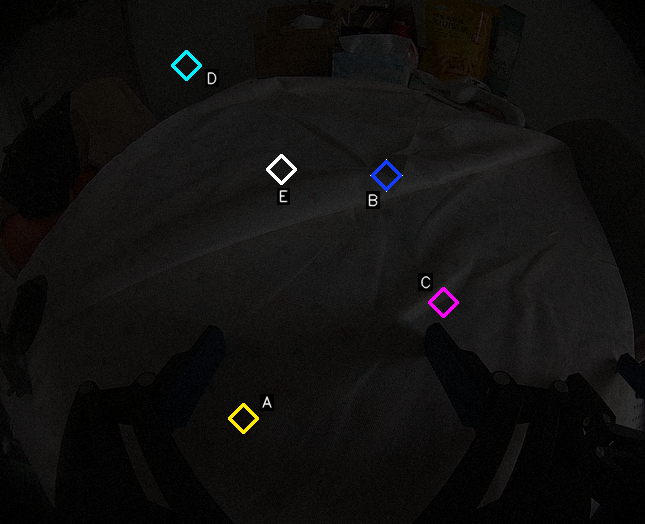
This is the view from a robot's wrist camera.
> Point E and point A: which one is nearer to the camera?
Point A, by the look of it.
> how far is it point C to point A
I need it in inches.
roughly 4.6 inches
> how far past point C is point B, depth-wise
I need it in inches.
Around 1.8 inches deeper.
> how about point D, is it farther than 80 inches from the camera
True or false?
False.
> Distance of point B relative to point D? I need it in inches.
~55.2 inches
